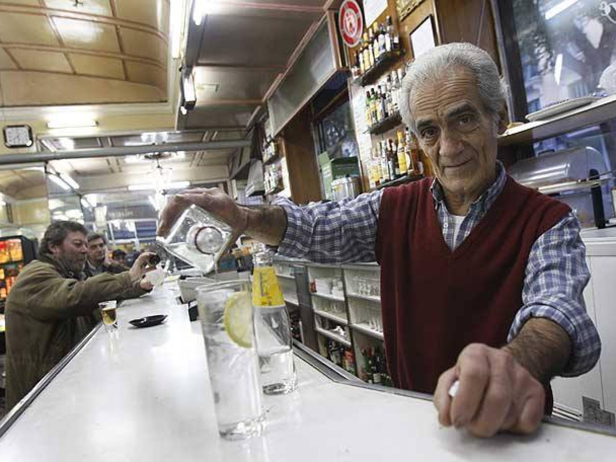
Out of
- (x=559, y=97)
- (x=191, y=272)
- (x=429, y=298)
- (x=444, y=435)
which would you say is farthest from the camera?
(x=191, y=272)

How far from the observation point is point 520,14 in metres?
2.44

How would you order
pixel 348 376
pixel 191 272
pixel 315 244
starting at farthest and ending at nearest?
1. pixel 191 272
2. pixel 315 244
3. pixel 348 376

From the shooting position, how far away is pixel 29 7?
4.21 meters

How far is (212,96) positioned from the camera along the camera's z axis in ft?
15.6

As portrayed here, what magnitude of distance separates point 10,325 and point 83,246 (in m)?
0.82

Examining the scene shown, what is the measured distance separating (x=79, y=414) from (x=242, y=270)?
2.49m

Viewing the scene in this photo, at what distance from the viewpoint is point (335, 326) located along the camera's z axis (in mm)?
4207

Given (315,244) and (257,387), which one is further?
(315,244)

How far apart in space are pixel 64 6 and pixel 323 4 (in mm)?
2765

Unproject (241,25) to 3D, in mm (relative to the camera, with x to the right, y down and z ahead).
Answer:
(-483, -1492, 3119)

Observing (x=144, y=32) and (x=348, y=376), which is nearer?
(x=348, y=376)

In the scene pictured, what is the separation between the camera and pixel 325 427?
665mm

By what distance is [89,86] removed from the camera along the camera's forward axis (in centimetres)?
608

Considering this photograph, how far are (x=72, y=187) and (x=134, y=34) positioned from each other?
5321 millimetres

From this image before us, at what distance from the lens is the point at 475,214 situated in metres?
1.16

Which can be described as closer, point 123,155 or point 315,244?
point 315,244

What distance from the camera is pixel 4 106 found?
6.12 meters

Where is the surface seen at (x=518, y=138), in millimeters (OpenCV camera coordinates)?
(1104, -486, 2260)

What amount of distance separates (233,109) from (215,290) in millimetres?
5017

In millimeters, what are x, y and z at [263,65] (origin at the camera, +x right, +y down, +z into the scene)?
(-417, -1547, 4023)

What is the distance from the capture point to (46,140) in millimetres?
6520

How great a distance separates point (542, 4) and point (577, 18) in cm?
27
